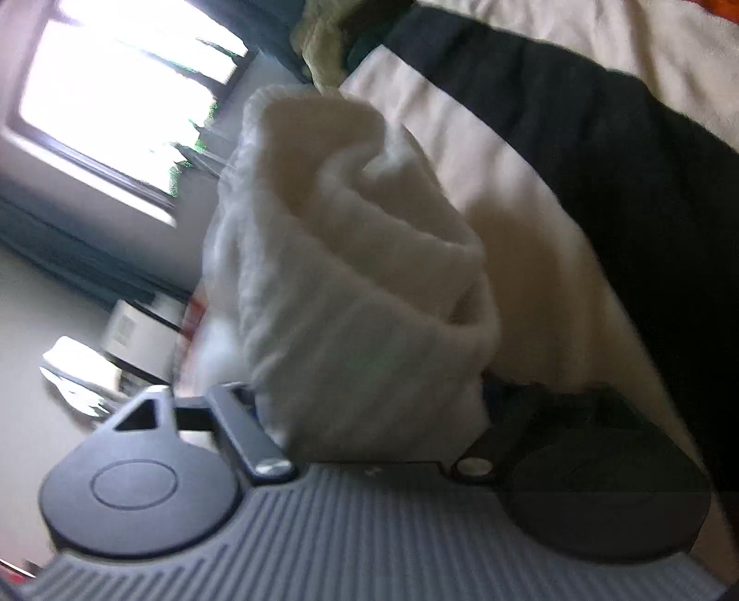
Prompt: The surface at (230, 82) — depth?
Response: 54.3 inches

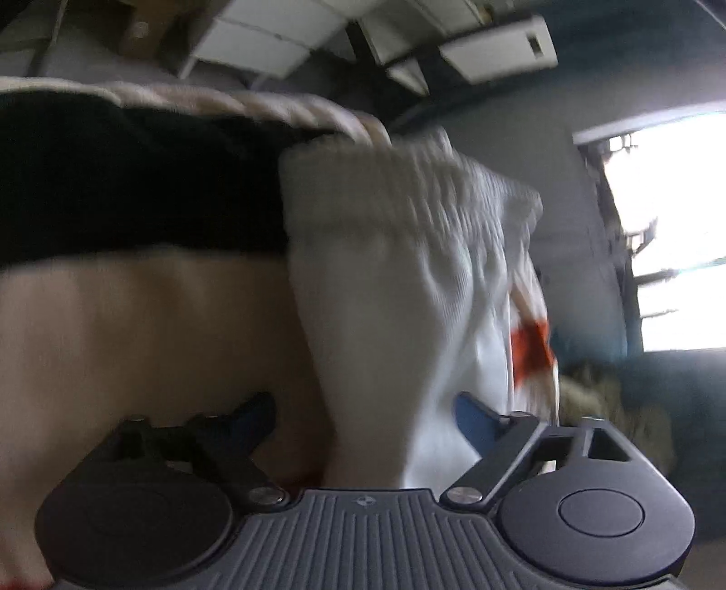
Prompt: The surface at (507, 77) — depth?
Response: 46.8 inches

